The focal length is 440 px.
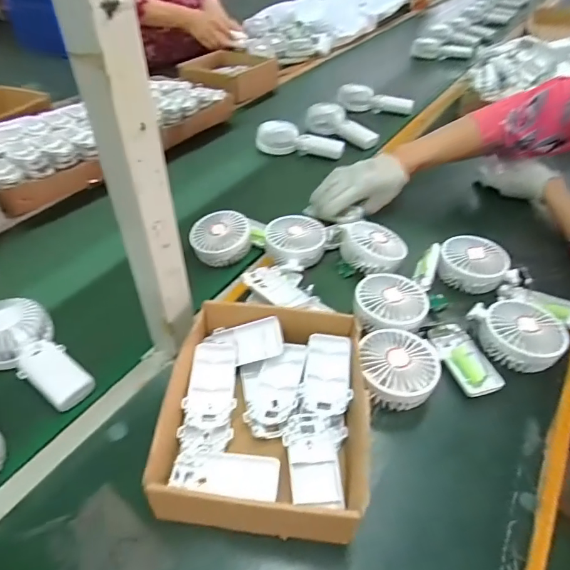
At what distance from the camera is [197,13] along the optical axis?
3.872 ft

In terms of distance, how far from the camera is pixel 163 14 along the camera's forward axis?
3.852ft

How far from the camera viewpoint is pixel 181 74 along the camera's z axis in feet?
3.615

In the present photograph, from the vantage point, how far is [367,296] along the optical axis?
546 millimetres

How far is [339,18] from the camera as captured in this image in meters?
1.492

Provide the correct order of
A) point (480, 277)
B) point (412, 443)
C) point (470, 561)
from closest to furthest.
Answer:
1. point (470, 561)
2. point (412, 443)
3. point (480, 277)

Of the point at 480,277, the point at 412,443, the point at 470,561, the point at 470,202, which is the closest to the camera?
the point at 470,561

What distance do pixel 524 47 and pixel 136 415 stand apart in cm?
114.8

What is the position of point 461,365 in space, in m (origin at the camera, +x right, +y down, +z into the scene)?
(0.205, 0.094, 0.518)

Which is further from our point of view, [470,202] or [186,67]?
[186,67]

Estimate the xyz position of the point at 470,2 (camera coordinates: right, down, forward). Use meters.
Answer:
(0.725, -1.108, 1.732)

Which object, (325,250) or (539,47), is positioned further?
(539,47)

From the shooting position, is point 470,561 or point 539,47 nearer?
point 470,561

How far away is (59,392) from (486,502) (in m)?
0.444

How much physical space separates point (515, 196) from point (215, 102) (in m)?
0.630

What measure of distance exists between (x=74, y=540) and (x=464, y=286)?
1.759ft

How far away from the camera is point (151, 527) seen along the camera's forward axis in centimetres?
38.4

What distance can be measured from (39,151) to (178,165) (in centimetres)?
25.7

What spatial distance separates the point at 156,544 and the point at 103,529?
4.9 cm

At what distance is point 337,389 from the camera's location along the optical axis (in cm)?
45.7

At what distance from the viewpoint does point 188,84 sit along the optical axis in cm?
102.5

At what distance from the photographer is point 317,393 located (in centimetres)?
45.9

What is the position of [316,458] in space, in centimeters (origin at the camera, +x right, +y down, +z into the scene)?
(3.0, 16.4, 41.6)
